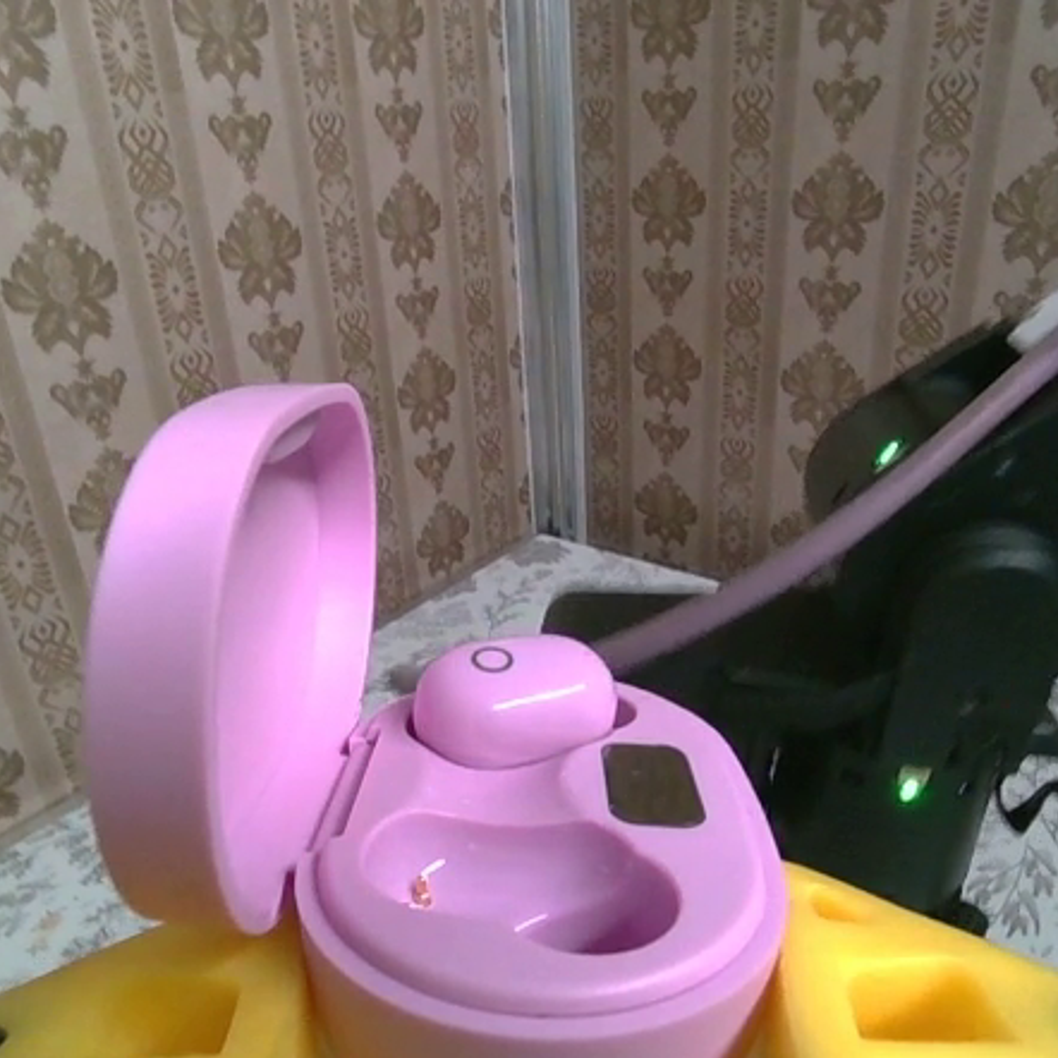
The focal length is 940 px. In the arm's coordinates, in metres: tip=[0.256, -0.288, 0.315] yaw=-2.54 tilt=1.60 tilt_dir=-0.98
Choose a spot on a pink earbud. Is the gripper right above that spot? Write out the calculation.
Pink earbud: pixel (503, 704)
Spot straight below the gripper: (538, 917)
Gap right in the image ≈ -0.002 m
Gap up in the image ≈ 0.005 m
Image right, in the arm's axes = (cos(yaw), sin(yaw)) = (cos(-2.54), sin(-2.54)) = (-0.824, -0.566)
Image up, in the arm's axes = (-sin(yaw), cos(yaw)) = (0.566, -0.824)
Move = gap right · image right + gap up · image up = -0.002 · (-0.824, -0.566) + 0.005 · (0.566, -0.824) = (0.004, -0.003) m
Goal = tip + move = (0.256, -0.288) + (0.004, -0.003) = (0.260, -0.291) m
Distance to move = √(0.004² + (-0.003)²) = 0.005 m
Lined up (within 0.02 m)? 0.005 < 0.02, so yes
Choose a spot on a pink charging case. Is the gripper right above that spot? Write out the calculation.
Pink charging case: pixel (525, 862)
Spot straight below the gripper: (538, 917)
Gap right in the image ≈ 0.000 m
Gap up in the image ≈ -0.009 m (as if seen from straight overhead; perspective puts the point's pixel above the landing spot)
Image right, in the arm's axes = (cos(yaw), sin(yaw)) = (cos(-2.54), sin(-2.54)) = (-0.824, -0.566)
Image up, in the arm's axes = (-sin(yaw), cos(yaw)) = (0.566, -0.824)
Move = gap right · image right + gap up · image up = 0.000 · (-0.824, -0.566) + (-0.009) · (0.566, -0.824) = (-0.005, 0.007) m
Goal = tip + move = (0.256, -0.288) + (-0.005, 0.007) = (0.251, -0.281) m
Distance to move = √((-0.005)² + 0.007²) = 0.009 m
Lined up (within 0.02 m)? 0.009 < 0.02, so yes
